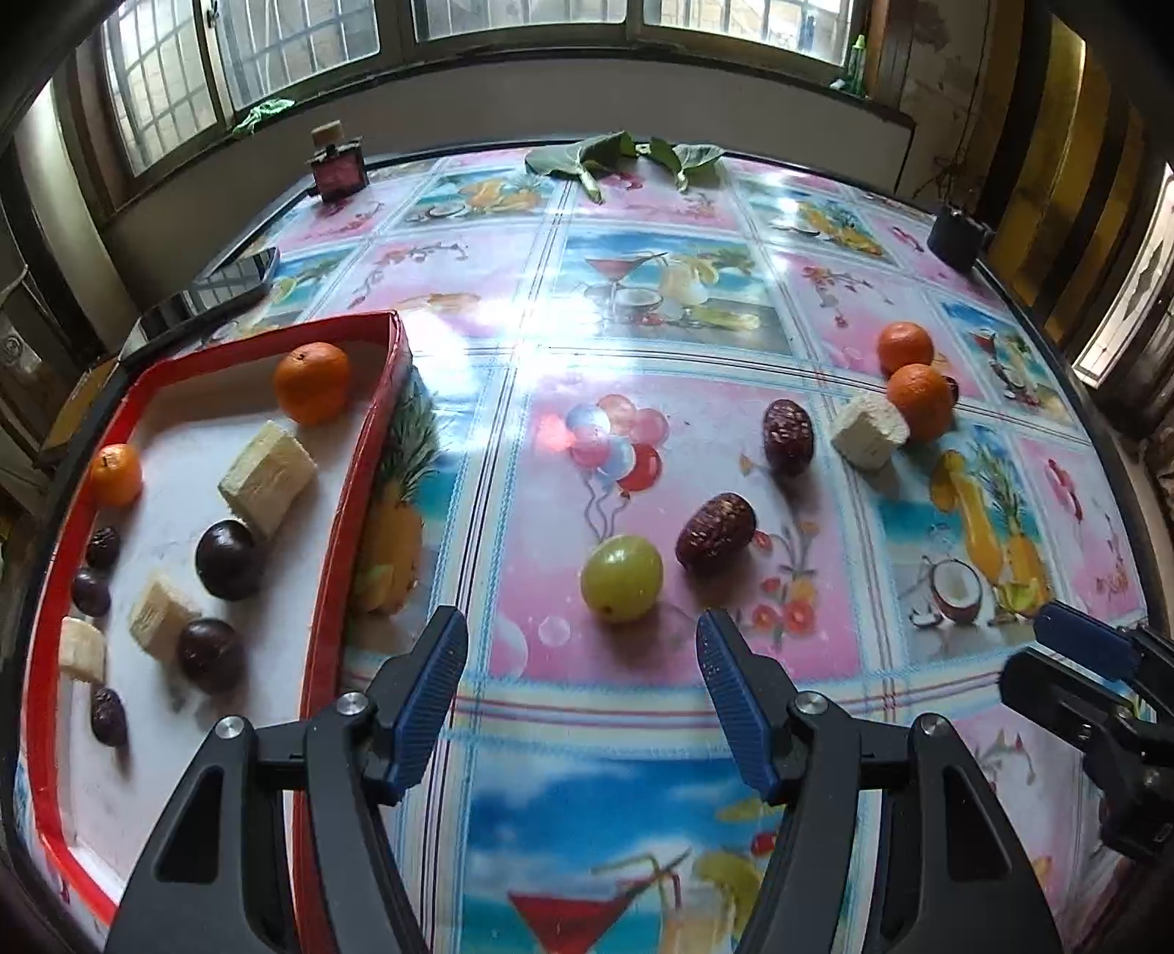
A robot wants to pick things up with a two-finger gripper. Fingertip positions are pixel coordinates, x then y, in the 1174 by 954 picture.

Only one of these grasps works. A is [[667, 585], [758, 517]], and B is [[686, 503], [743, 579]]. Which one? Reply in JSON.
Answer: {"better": "B", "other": "blocked"}

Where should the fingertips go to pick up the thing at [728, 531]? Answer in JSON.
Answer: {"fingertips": [[674, 498], [747, 591]]}

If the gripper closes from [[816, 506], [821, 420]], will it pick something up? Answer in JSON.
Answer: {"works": false, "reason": "slips"}

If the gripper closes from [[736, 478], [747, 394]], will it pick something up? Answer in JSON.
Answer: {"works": false, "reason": "slips"}

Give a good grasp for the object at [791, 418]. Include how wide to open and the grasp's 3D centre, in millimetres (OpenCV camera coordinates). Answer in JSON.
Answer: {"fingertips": [[733, 445], [824, 446]], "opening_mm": 41, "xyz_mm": [78, -20, 165]}

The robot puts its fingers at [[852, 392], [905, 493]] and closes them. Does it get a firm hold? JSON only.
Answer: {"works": true}

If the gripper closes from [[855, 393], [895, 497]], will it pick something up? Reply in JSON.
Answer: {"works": true}

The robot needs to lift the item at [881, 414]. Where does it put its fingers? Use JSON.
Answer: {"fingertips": [[847, 398], [885, 488]]}

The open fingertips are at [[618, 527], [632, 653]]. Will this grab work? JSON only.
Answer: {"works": true}

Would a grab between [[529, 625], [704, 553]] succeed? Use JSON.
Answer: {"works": false, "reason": "blocked"}

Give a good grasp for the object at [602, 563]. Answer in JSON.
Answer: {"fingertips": [[548, 573], [691, 601]]}

